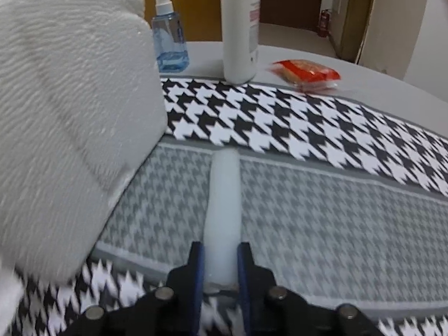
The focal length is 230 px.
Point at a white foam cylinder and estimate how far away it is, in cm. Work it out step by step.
Pixel: (224, 207)
Opposite edges: (205, 219), (241, 220)
Size in the image = √((241 − 205)² + (220 − 219)²) = 36 px
Actual size ≈ 2.2 cm
Depth = focal length × actual size / size in the image = 230 × 2.2 / 36 = 14.1 cm
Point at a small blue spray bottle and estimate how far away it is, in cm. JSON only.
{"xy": [170, 43], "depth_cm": 26.7}
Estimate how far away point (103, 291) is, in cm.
12.9
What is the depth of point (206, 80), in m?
0.275
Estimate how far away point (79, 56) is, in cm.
8.6
